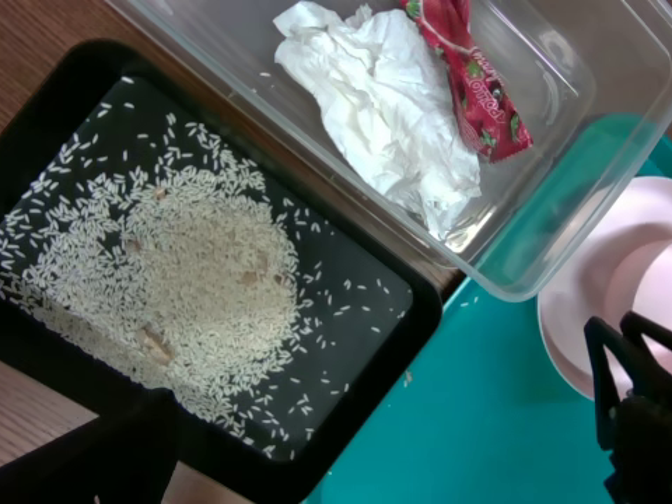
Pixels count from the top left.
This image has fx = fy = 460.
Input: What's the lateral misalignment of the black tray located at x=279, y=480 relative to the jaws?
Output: Looks like 8.8 centimeters to the left.
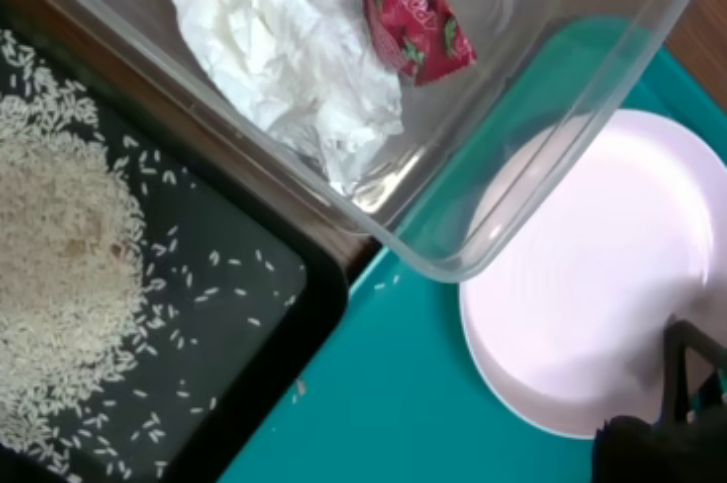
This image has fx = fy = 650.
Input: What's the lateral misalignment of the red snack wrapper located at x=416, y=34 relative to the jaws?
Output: Looks like 5.7 centimeters to the right.
